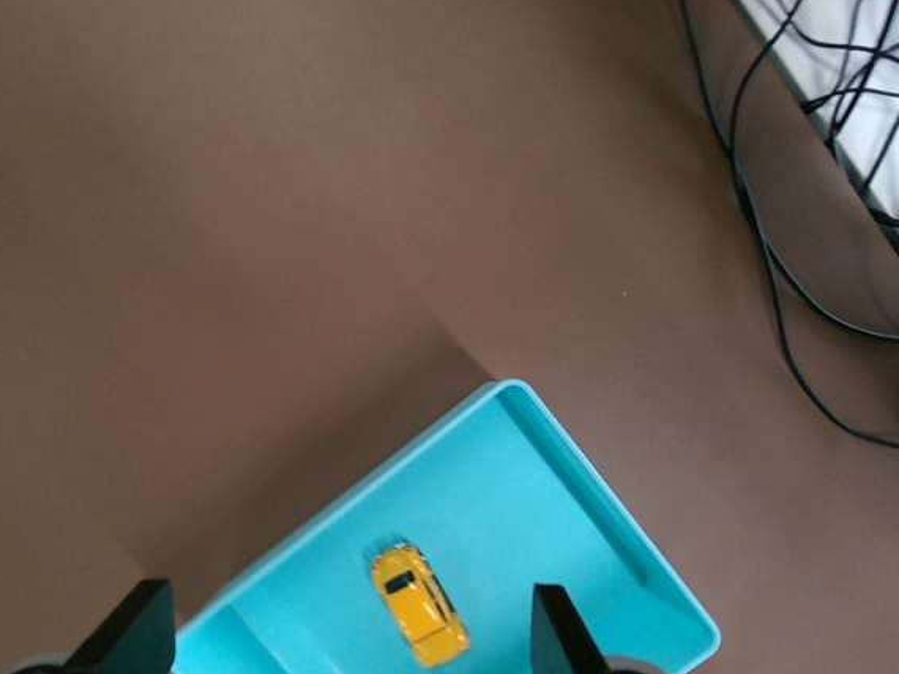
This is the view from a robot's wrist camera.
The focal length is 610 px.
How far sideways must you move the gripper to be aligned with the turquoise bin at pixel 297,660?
The left/right displacement of the turquoise bin at pixel 297,660 relative to the tool tip is 7.4 centimeters to the left.

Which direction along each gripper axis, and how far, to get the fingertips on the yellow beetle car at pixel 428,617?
The fingertips will meet the yellow beetle car at pixel 428,617 after a gripper-frame move of 3.8 centimeters to the right, 17.1 centimeters down and 30.6 centimeters forward.

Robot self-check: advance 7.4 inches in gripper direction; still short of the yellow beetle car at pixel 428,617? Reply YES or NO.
YES

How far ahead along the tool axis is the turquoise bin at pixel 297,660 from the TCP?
Only counting the approach direction, the turquoise bin at pixel 297,660 is forward of the fingertip plane by 34.3 centimeters.

